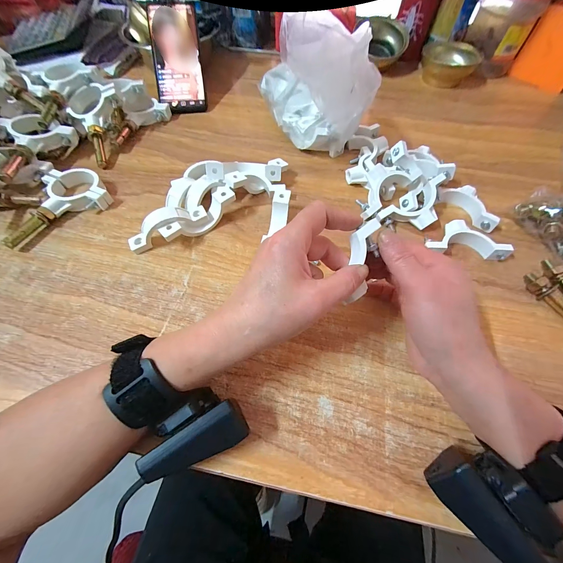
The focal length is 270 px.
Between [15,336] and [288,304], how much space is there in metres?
0.268

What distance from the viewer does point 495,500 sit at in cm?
15.1

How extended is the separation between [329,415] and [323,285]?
4.56 inches

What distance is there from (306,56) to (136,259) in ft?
0.909

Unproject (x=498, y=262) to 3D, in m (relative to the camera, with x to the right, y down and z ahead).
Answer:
(0.236, -0.020, 0.294)

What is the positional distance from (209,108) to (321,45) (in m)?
0.248

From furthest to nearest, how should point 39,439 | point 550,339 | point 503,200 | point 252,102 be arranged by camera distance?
point 252,102, point 503,200, point 550,339, point 39,439

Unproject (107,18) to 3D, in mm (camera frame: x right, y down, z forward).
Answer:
(-350, -525, 552)

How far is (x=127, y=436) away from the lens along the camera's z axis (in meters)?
0.173

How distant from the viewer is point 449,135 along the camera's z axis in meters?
0.425

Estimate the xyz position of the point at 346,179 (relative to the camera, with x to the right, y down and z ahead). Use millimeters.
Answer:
(85, -133, 358)

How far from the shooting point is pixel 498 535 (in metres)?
0.149

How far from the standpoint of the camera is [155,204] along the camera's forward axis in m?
0.340

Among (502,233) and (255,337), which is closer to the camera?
(255,337)

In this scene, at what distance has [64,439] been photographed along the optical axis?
0.521 feet

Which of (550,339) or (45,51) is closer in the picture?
(550,339)

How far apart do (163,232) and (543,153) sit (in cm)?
53.3

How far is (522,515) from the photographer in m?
0.144

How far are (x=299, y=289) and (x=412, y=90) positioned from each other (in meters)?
0.522

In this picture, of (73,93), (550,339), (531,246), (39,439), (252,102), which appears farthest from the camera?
(252,102)

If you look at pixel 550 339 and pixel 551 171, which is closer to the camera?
pixel 550 339

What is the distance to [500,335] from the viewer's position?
25.1cm

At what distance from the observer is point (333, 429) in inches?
8.28
